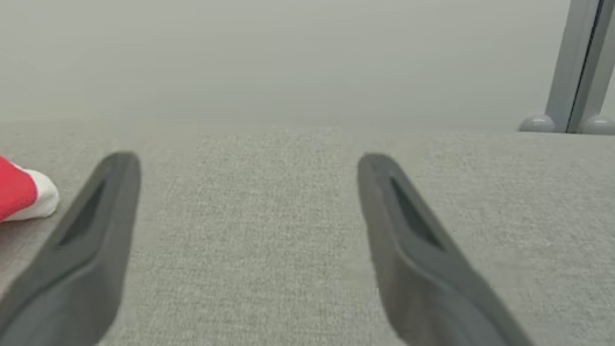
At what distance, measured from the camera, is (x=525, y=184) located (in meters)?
0.342

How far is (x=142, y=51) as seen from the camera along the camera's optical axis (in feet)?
2.285

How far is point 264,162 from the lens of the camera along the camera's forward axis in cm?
36.5

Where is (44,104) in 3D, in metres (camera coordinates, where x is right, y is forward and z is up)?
(-0.358, 0.747, 0.093)

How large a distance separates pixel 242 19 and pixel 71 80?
0.250 metres

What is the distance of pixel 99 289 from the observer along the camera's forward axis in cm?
8.0

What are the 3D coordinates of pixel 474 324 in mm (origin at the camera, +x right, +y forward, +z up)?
(20, 73, -19)

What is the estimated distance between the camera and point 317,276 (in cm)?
26.6

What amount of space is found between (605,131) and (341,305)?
57.9cm

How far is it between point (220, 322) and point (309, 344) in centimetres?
3.8

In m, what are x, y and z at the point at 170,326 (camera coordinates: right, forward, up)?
(-0.057, 0.239, -0.064)

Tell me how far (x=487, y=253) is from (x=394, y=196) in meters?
0.202

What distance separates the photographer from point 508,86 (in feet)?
2.255

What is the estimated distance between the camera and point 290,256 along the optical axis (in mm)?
278

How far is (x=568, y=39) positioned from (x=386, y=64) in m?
0.205

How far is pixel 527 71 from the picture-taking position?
67.5 centimetres

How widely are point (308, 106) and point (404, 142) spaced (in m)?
0.341

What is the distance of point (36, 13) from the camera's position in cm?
67.8
